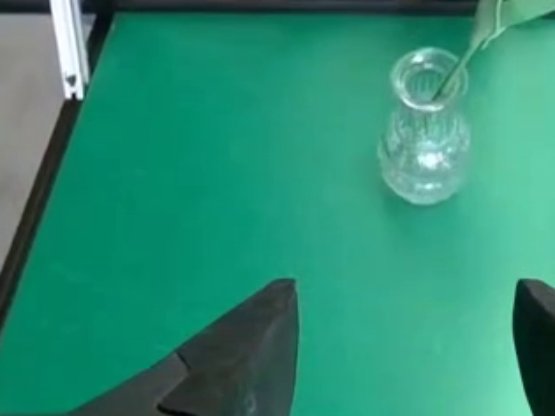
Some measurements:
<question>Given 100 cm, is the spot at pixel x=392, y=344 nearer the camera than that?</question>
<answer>Yes</answer>
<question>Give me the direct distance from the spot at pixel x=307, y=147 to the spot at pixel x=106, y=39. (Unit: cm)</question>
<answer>25.5</answer>
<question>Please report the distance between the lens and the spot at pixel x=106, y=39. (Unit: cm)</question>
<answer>61.3</answer>
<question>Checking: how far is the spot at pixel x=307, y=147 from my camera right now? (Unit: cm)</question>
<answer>50.9</answer>
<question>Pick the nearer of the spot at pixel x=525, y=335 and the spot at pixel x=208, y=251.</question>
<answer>spot at pixel x=525, y=335</answer>
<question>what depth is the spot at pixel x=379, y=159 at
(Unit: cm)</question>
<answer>44.2</answer>
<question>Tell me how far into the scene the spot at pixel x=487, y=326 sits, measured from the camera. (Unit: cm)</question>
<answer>41.0</answer>
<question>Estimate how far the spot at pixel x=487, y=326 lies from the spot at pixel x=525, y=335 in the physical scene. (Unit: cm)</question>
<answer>34.3</answer>
